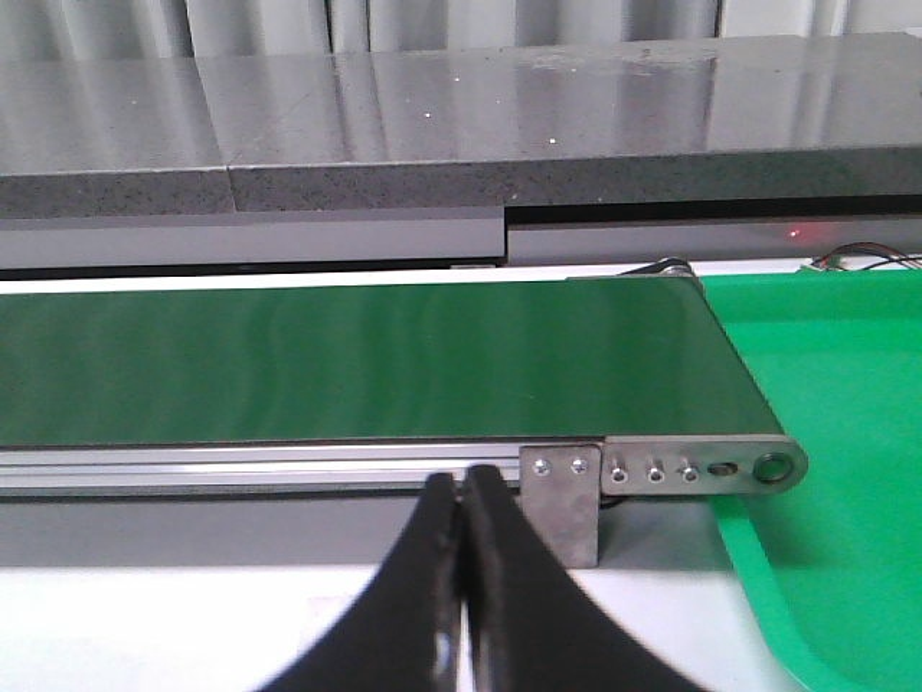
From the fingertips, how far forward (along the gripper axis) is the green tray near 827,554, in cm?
16.6 cm
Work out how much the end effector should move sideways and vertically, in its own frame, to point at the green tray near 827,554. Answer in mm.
right: 160 mm / down: 134 mm
